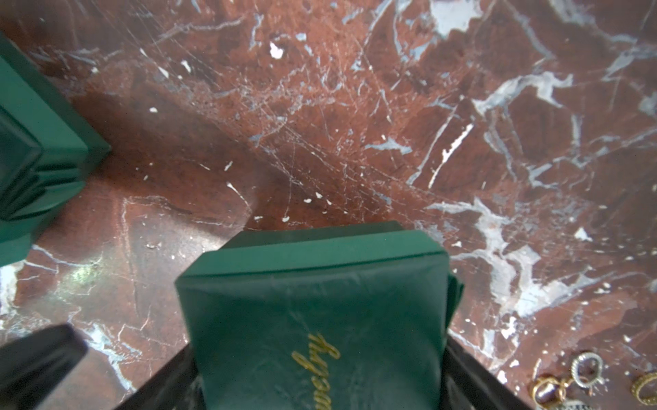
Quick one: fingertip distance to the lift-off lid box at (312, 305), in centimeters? about 3.4 centimetres
